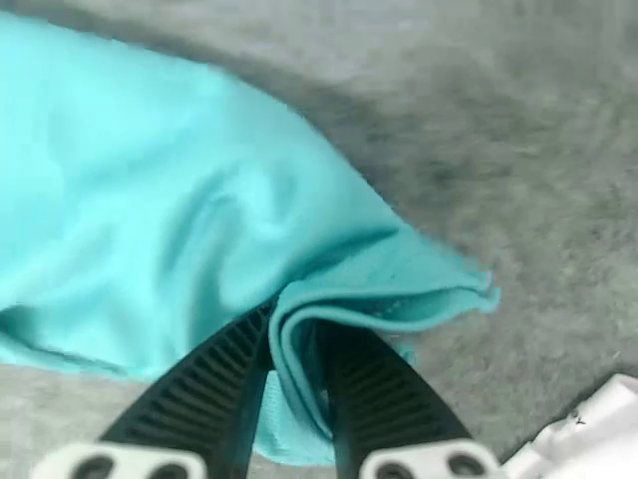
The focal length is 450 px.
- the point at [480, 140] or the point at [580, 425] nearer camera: the point at [480, 140]
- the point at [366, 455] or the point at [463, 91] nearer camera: the point at [366, 455]
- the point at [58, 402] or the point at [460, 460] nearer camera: the point at [460, 460]
